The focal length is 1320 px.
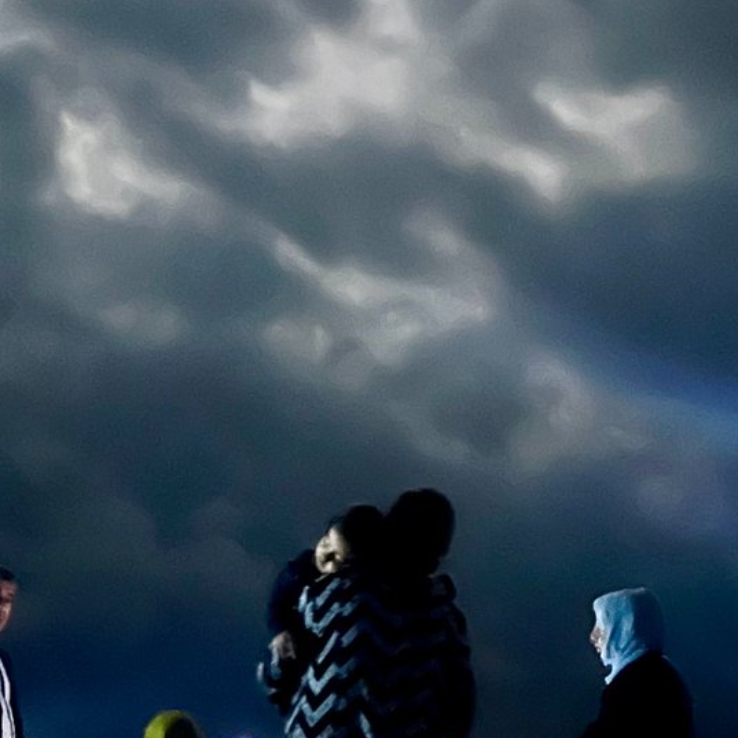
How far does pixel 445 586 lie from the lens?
440 centimetres

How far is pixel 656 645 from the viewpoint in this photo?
510cm

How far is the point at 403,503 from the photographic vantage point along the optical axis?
14.3ft

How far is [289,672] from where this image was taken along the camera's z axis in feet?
14.0

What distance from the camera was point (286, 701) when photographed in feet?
14.0

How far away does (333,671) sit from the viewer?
4167mm

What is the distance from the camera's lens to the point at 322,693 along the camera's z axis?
13.6 ft
